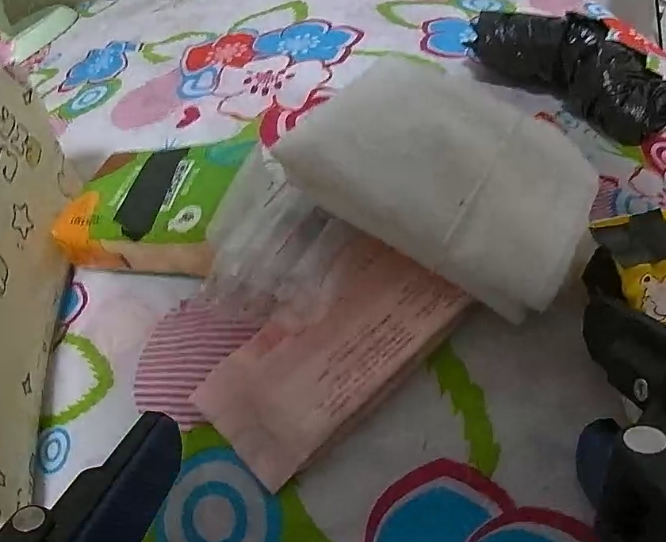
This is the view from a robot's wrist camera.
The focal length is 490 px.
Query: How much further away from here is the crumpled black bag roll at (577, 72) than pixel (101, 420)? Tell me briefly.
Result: The crumpled black bag roll at (577, 72) sits 0.049 m further back.
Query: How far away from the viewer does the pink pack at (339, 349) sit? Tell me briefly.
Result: It's 0.132 m away.
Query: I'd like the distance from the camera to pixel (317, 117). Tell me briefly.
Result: The camera is 0.138 m from pixel (317, 117).
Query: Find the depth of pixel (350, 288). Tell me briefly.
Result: Maybe 0.141 m.
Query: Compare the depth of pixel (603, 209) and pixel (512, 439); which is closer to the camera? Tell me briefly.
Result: Pixel (512, 439).
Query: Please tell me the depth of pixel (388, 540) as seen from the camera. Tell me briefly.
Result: Somewhere near 0.106 m.
